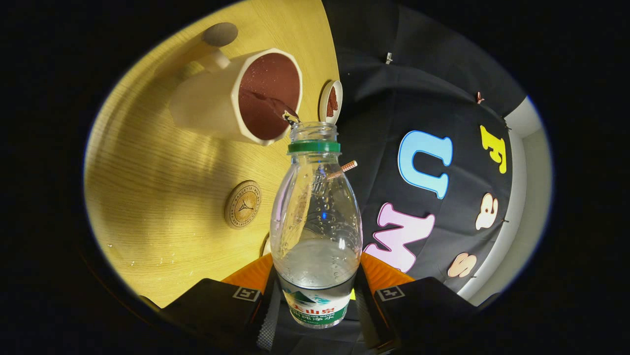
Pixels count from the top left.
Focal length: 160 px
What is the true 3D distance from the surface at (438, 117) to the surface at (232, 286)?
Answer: approx 982 millimetres
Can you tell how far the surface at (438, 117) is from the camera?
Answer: About 605 millimetres from the camera.
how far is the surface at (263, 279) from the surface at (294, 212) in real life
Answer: Roughly 61 millimetres.
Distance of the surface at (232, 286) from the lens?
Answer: Estimated at 65 millimetres.
